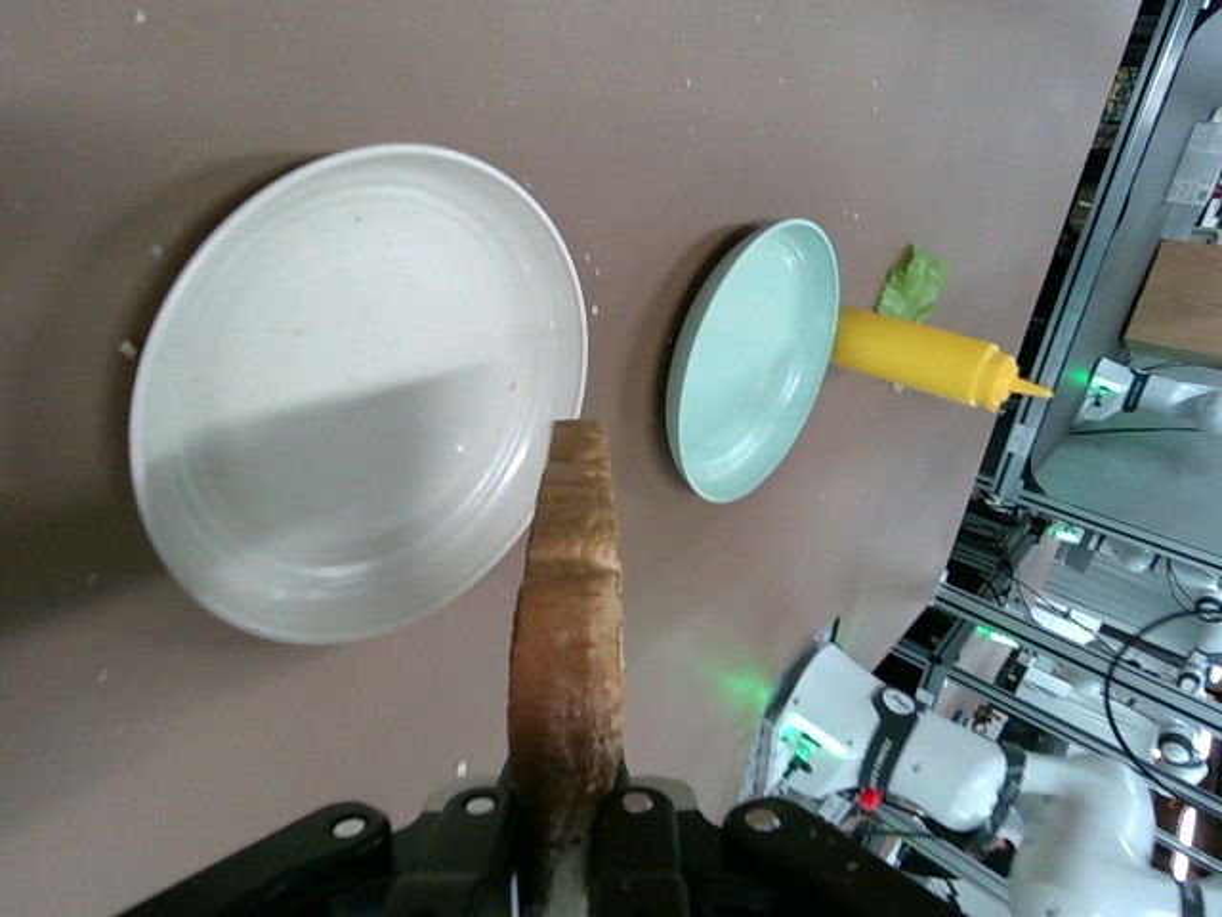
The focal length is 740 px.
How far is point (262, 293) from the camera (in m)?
0.250
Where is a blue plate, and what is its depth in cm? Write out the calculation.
Pixel: (753, 348)
Edges: (697, 491), (806, 220)
Apparent span = √((806 - 697)² + (491 - 220)²) = 292 px
Physical span ≈ 19.6 cm
Distance = focal length × physical span / apparent span = 740 × 19.6 / 292 = 49.7 cm
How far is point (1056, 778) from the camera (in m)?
0.872
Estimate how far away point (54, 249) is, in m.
0.210
